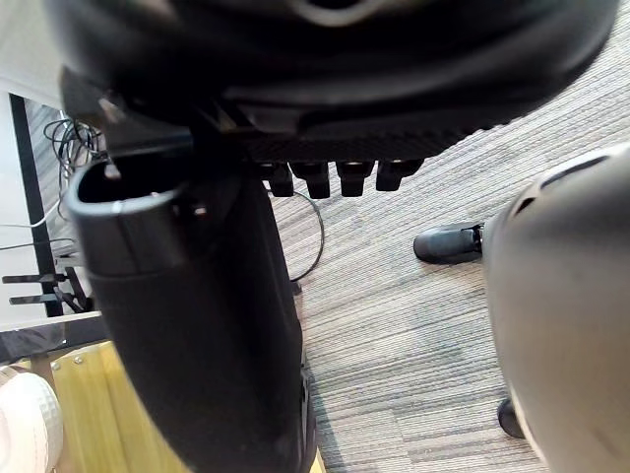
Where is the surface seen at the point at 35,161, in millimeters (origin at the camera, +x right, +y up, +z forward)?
(-1091, 308, 1128)

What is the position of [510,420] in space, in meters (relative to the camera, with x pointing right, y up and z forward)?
(0.308, -0.289, 0.479)

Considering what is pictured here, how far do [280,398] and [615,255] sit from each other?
0.166m

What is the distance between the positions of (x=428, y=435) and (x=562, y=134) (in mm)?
570

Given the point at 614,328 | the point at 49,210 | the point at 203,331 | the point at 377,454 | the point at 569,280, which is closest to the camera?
the point at 203,331

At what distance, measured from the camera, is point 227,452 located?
0.062 meters

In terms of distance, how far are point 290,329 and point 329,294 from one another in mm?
575

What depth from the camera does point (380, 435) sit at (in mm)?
583

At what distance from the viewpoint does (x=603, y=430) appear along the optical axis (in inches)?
5.30

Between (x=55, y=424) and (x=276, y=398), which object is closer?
(x=276, y=398)

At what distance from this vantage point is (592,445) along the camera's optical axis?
0.140 meters

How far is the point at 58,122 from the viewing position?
1070 millimetres

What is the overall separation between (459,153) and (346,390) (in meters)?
0.513

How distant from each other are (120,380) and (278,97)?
0.431m

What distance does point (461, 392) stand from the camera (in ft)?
1.731

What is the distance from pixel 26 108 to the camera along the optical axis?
1.177 metres

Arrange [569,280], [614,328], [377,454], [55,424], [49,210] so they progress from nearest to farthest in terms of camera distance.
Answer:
1. [614,328]
2. [569,280]
3. [55,424]
4. [377,454]
5. [49,210]

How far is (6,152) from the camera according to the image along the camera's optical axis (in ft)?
3.464

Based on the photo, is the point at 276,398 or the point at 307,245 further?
the point at 307,245

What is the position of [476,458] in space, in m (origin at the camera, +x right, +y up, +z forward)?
(0.274, -0.379, 0.516)

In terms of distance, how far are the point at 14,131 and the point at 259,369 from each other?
5.311 feet

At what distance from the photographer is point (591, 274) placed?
0.474 ft

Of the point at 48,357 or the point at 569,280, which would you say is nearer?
the point at 569,280
